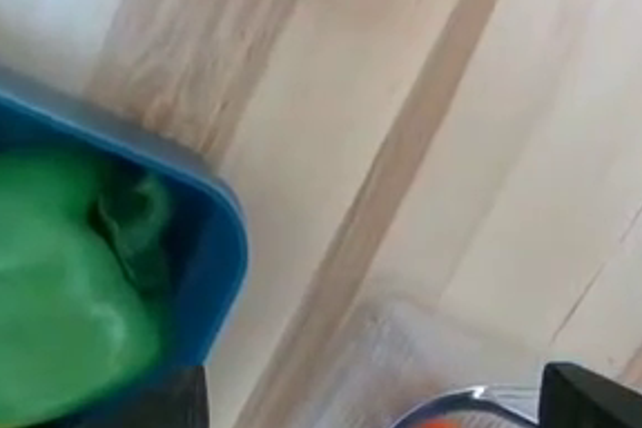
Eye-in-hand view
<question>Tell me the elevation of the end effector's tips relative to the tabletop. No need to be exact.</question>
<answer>137 millimetres</answer>
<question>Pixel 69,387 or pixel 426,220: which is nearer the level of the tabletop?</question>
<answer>pixel 426,220</answer>
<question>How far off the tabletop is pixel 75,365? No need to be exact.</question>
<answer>70 millimetres</answer>
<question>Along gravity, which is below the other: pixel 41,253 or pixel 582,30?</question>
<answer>pixel 582,30</answer>
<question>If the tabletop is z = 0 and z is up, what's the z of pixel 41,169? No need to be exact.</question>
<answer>56 millimetres</answer>
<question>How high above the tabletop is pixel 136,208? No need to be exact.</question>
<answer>47 millimetres</answer>
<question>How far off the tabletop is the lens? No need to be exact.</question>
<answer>232 millimetres</answer>
